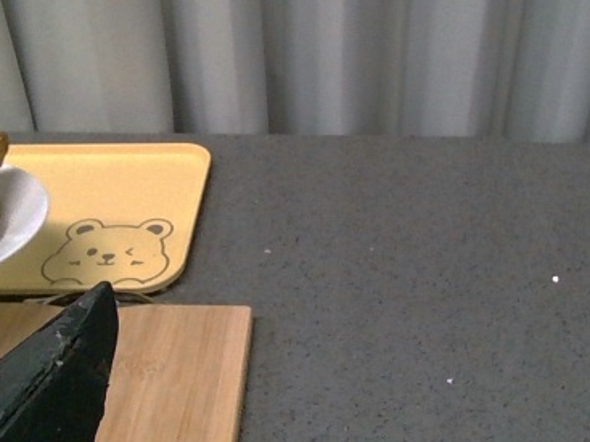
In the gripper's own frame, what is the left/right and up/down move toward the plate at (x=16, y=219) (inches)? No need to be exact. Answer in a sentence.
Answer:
It's 8 inches left and 7 inches down.
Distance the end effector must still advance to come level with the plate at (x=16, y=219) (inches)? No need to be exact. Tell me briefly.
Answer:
11 inches from the fingertips.
